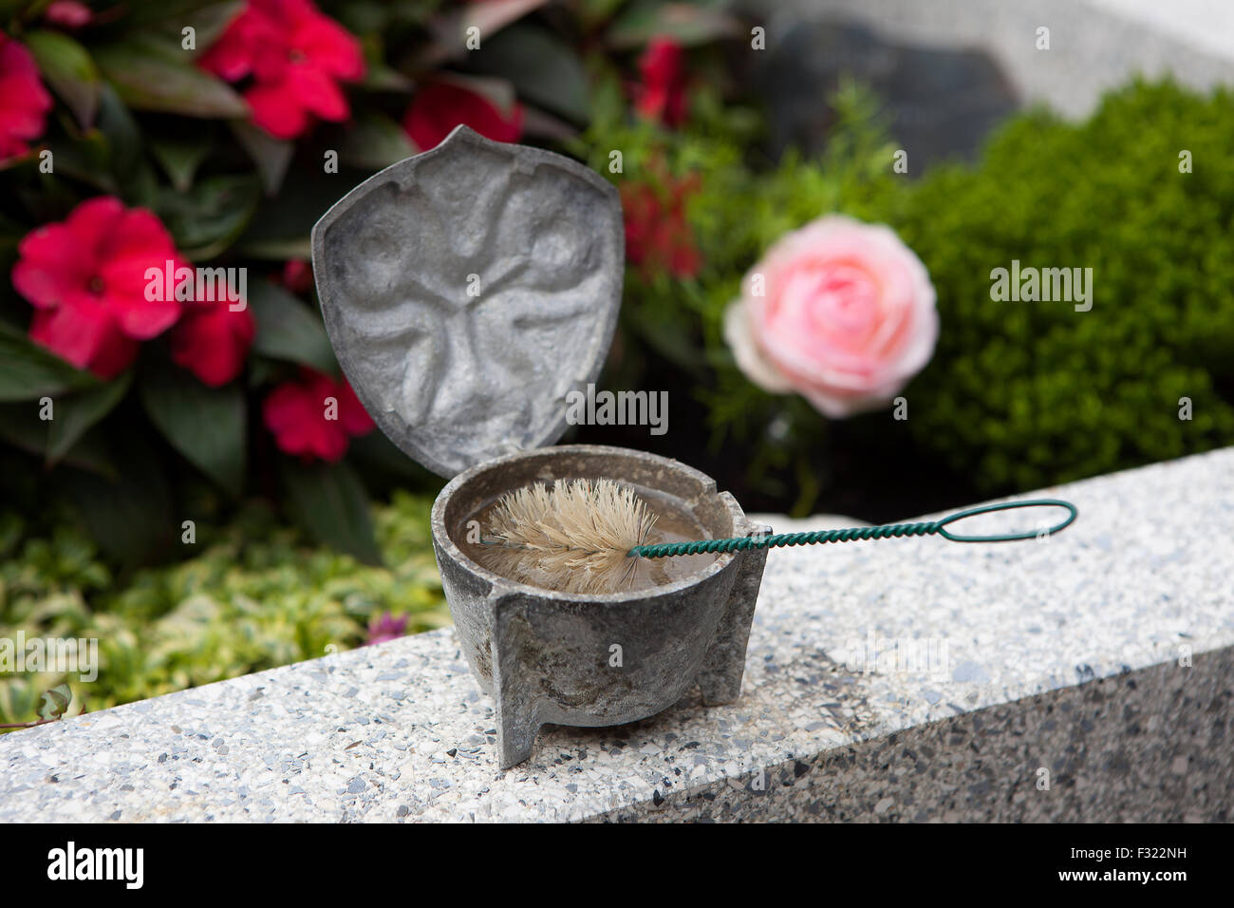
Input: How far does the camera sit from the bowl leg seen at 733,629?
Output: 47.6 centimeters
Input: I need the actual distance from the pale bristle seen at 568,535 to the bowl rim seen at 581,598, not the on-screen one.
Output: 3.0 centimeters
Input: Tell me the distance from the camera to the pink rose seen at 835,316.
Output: 68.3 centimeters
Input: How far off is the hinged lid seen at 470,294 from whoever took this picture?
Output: 49.8 centimeters
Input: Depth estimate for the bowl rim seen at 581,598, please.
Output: 42.9 centimeters
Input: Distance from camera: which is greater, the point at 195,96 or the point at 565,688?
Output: the point at 195,96
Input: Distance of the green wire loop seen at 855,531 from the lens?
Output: 43.9 centimeters
